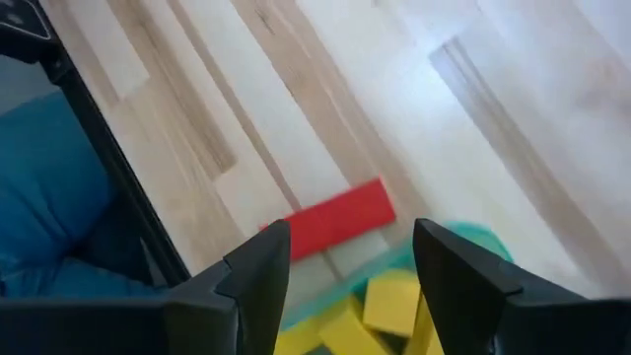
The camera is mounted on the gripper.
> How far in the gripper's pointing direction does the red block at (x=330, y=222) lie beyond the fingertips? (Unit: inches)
3.6
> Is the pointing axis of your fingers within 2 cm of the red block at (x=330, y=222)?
no
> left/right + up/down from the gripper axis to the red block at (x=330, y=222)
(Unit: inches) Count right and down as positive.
[-0.2, 1.8]
